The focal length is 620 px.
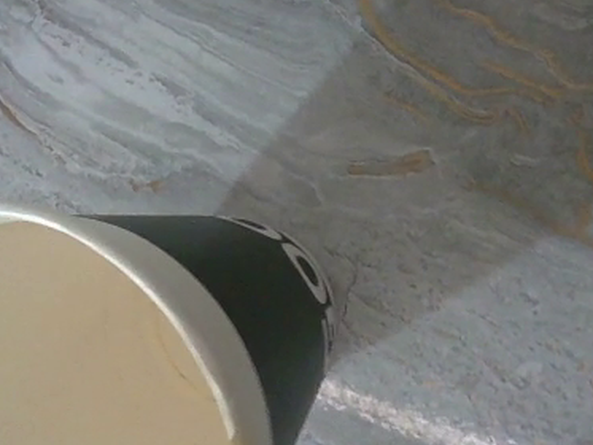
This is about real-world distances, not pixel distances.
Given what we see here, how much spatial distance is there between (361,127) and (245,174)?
39mm

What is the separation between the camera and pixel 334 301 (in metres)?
0.19

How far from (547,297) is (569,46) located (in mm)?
67

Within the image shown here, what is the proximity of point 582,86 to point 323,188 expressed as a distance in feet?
0.24

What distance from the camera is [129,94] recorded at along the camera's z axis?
0.674 feet

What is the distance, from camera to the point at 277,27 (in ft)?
0.62

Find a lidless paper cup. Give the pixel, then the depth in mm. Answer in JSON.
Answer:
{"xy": [40, 385], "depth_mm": 144}

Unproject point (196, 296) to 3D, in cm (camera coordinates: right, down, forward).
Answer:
(-1.5, 1.1, 9.0)

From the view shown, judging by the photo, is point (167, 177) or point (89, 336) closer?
point (89, 336)

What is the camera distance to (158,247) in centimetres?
9.6

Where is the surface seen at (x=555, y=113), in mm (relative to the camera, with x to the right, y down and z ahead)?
(68, -29, 171)

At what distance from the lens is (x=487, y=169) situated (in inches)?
6.97

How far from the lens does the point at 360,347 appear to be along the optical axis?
19.3 centimetres

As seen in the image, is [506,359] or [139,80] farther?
[139,80]

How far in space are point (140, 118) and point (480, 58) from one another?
4.19 inches

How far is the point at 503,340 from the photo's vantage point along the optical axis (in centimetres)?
18.1

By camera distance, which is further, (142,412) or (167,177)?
(167,177)

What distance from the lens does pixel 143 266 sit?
87 millimetres
